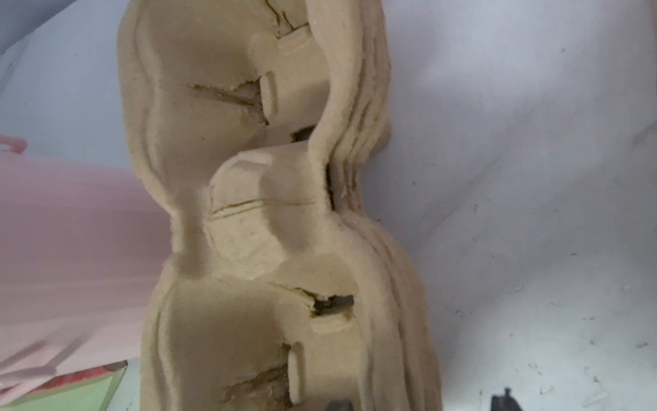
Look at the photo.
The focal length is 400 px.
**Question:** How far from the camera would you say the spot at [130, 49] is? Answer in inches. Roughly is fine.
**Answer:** Maybe 7 inches.

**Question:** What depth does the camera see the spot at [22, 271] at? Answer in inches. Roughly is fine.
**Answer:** It's 7 inches away.

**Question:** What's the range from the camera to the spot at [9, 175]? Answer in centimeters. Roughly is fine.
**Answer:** It's 18 centimeters away.

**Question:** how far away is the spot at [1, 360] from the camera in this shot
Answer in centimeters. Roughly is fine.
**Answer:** About 17 centimeters from the camera.

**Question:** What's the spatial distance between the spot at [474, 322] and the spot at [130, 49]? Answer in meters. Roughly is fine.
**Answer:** Approximately 0.16 meters.

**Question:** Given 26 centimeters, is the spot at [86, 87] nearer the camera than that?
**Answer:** nope

